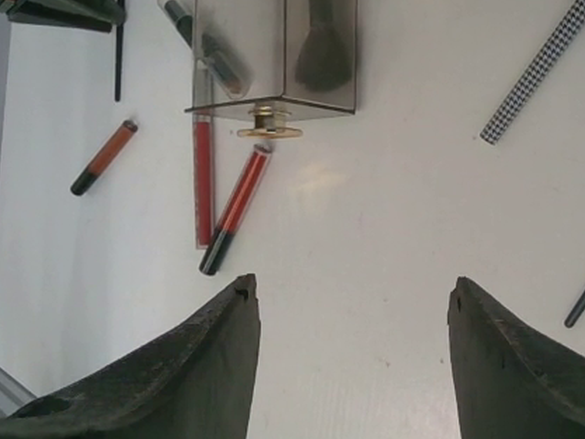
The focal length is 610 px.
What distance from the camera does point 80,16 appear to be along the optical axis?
0.527 meters

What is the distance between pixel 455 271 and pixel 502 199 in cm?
4.7

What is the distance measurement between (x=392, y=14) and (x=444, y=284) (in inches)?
6.19

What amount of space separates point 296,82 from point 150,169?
17.5 cm

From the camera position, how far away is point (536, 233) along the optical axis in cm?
28.4

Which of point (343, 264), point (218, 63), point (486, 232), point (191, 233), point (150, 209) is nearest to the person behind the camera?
point (486, 232)

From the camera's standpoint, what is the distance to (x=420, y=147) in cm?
33.1

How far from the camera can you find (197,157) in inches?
17.90

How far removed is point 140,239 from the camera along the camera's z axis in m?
0.527

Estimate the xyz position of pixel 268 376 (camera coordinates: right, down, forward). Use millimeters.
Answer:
(-15, 107, 417)

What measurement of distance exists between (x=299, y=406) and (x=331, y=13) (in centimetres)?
25.2

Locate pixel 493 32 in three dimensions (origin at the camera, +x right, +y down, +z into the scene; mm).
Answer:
(103, -96, 300)

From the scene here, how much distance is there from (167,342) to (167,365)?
1.2 cm

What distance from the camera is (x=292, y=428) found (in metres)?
0.400

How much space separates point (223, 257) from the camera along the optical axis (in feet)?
1.462

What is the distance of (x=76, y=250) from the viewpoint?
604 millimetres

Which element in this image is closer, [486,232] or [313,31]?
[486,232]

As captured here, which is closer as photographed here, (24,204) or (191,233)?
(191,233)

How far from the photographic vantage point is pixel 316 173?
38.7cm

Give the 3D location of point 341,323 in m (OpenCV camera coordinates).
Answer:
(0.031, 0.064, 0.371)

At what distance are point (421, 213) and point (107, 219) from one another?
1.095 feet

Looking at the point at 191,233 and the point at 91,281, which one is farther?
the point at 91,281

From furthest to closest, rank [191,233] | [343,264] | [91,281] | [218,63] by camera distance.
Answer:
1. [91,281]
2. [191,233]
3. [218,63]
4. [343,264]
